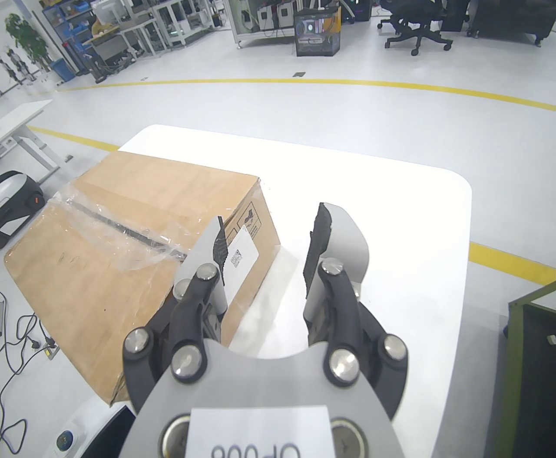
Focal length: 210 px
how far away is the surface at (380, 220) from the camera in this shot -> 35.4 cm
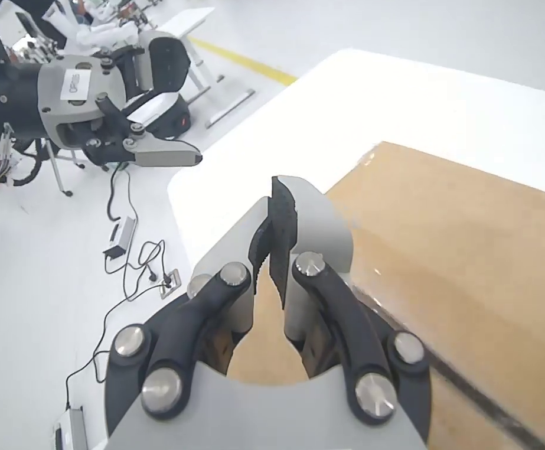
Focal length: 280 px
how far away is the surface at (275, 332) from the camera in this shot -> 18.4 cm
